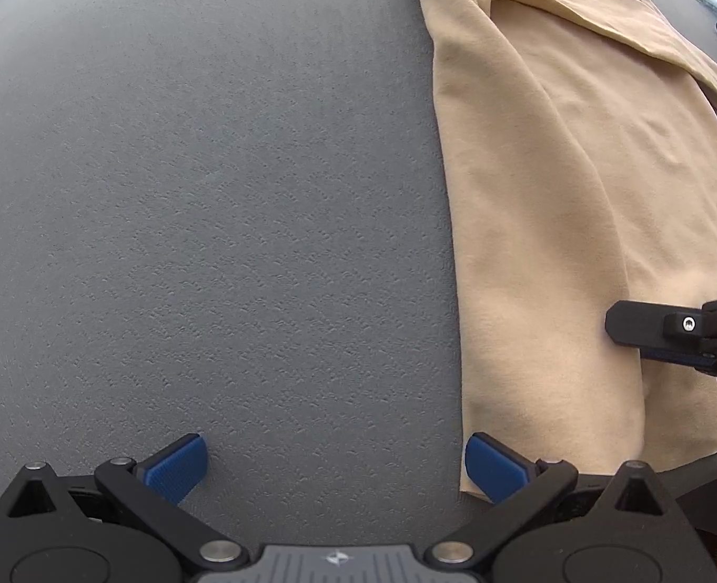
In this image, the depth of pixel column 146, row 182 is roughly 187 millimetres.
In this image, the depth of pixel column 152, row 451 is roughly 151 millimetres.
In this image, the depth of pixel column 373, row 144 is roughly 198 millimetres.
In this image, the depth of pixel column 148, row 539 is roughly 53 millimetres.
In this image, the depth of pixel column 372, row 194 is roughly 189 millimetres.
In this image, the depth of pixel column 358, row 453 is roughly 157 millimetres.
